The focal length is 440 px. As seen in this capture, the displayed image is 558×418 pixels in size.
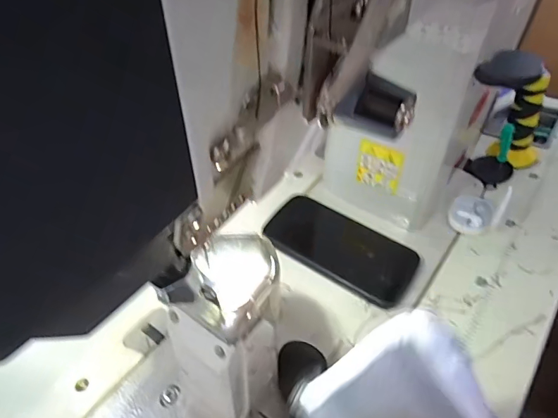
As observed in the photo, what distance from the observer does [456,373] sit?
25.3 centimetres

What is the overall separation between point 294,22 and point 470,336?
0.380m

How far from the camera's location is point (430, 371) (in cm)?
25.3

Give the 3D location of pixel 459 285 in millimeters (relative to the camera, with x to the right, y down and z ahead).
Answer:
(190, 80, 459)

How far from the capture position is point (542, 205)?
1.712ft

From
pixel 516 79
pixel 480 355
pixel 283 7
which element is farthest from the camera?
pixel 480 355

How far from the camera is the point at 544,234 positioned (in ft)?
1.609

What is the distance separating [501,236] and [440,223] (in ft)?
0.219

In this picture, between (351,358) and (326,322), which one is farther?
(326,322)

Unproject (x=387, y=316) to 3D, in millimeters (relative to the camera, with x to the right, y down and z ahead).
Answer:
(108, 108, 437)

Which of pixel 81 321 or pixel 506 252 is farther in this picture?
pixel 506 252

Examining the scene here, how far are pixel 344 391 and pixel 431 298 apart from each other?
0.224m

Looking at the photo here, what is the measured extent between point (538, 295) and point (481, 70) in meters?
0.235

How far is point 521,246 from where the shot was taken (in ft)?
1.582

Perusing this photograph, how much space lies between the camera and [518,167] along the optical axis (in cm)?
57.6

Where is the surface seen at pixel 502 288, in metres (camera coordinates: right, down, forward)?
(0.231, 0.082, 0.451)

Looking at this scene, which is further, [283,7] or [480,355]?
[480,355]

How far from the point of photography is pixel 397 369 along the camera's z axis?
255 mm

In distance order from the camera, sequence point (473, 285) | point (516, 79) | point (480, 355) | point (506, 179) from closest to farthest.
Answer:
point (516, 79), point (480, 355), point (473, 285), point (506, 179)

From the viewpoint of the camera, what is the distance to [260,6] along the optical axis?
0.120 meters

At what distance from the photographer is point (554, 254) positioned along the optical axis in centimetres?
46.6

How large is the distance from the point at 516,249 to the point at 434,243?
8.7cm

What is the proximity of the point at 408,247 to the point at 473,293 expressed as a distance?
0.263ft
